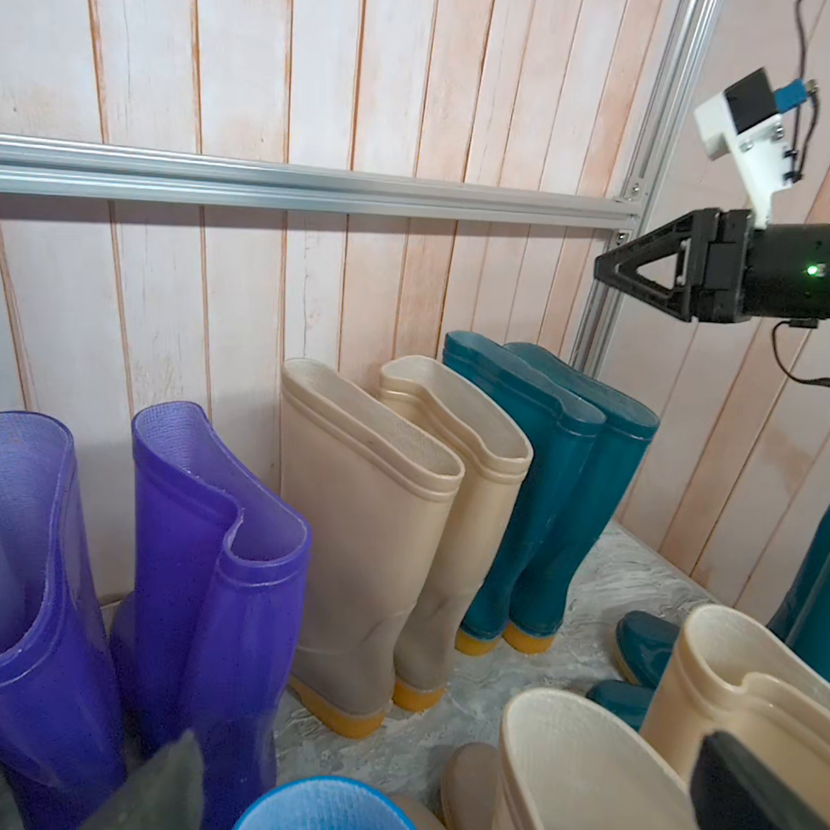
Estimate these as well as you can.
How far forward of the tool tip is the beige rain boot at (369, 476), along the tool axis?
0.256 m
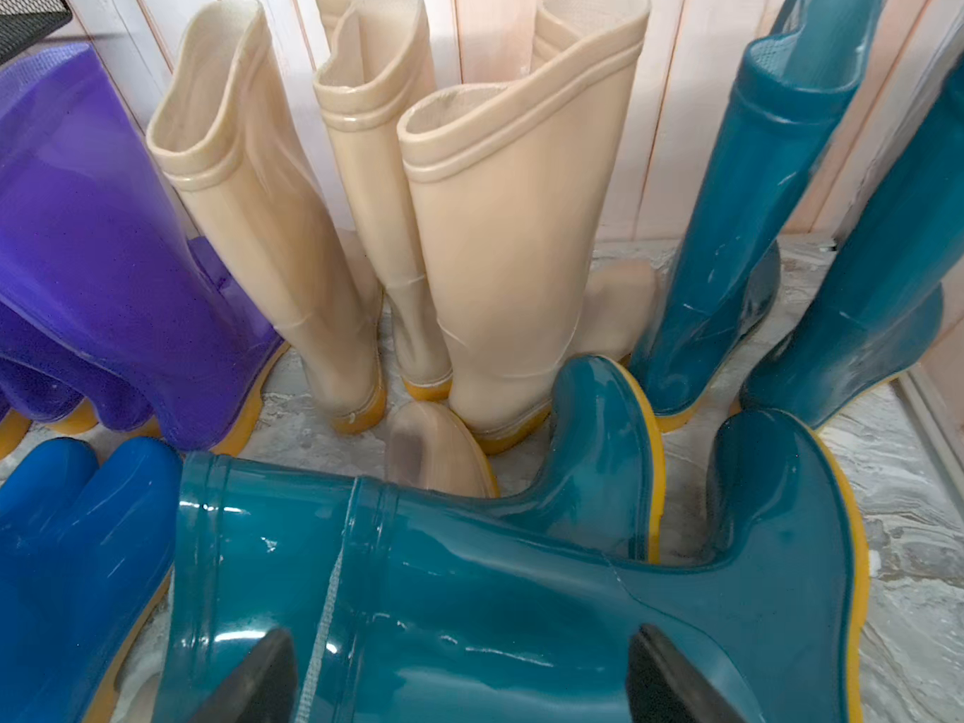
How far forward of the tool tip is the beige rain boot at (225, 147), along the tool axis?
0.174 m
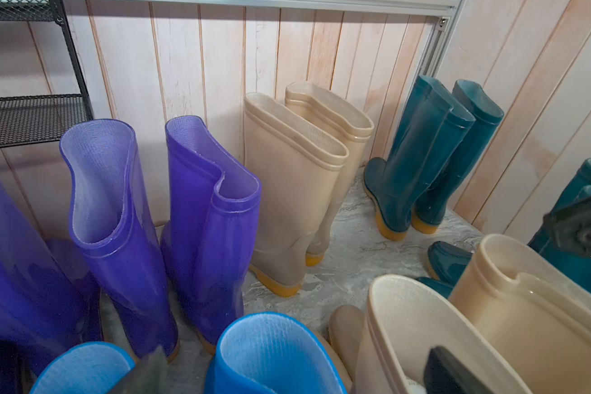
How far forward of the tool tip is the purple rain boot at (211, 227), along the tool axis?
0.163 m
